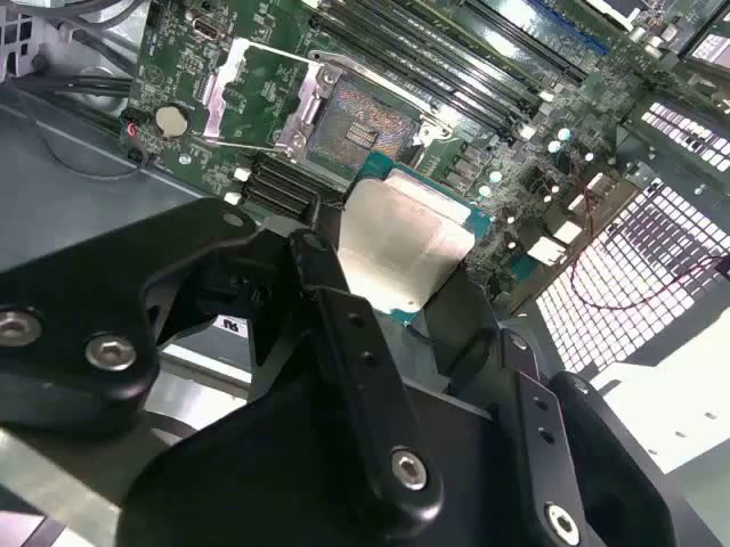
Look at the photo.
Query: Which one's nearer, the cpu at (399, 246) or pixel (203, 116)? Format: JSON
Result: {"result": "cpu at (399, 246)"}
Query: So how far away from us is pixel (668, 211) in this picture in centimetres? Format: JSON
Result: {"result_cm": 25.6}
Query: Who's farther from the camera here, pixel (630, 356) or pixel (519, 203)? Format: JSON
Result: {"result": "pixel (519, 203)"}
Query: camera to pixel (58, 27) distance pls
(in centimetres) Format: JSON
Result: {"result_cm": 27.6}
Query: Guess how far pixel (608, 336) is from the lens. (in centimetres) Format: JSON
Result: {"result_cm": 25.9}
